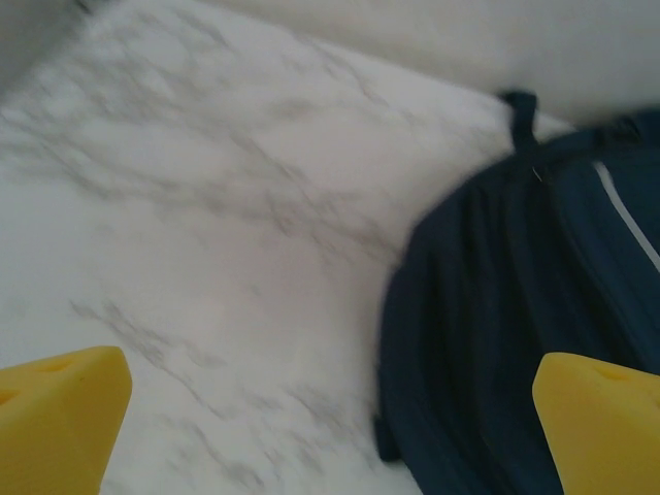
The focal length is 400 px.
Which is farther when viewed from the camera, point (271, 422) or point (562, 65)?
point (562, 65)

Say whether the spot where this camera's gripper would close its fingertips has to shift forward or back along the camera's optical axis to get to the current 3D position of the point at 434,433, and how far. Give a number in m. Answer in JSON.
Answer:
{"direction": "forward", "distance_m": 0.102}

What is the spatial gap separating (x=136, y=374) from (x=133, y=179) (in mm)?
143

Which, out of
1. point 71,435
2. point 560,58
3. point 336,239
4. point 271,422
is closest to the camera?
point 71,435

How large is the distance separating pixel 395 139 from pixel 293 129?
0.091 meters

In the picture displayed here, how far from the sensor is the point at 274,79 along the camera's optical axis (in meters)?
0.369

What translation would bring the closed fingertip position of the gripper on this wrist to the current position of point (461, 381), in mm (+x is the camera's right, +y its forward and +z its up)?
(68, 113, -40)

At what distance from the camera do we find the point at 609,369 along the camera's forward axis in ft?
0.263

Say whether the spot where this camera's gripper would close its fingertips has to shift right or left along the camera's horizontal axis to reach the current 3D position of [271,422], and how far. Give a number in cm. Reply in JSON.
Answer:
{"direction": "left", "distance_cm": 3.4}

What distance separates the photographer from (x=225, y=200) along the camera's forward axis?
0.300 meters

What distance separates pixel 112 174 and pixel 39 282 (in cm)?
9.1

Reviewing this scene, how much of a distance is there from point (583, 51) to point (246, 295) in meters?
0.354

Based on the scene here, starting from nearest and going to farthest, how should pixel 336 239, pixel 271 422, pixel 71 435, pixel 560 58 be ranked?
pixel 71 435
pixel 271 422
pixel 336 239
pixel 560 58

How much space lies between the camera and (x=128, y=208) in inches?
11.18

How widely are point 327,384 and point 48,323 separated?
17.2cm

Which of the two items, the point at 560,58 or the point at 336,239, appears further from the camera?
the point at 560,58

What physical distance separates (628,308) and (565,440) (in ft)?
0.508

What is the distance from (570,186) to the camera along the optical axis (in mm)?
240

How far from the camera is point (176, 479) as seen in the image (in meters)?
0.212

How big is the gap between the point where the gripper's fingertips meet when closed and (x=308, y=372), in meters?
0.162

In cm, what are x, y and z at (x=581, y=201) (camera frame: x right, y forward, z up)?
(14.8, 23.3, 2.6)

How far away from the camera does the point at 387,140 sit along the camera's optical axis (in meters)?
0.354

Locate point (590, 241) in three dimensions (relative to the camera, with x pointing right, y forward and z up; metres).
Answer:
(0.143, 0.217, 0.003)

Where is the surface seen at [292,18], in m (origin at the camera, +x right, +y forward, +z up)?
(-0.035, 0.400, 0.229)

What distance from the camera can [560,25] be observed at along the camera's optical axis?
0.336m

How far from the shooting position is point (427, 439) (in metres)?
0.195

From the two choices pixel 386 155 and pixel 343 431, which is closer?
pixel 343 431
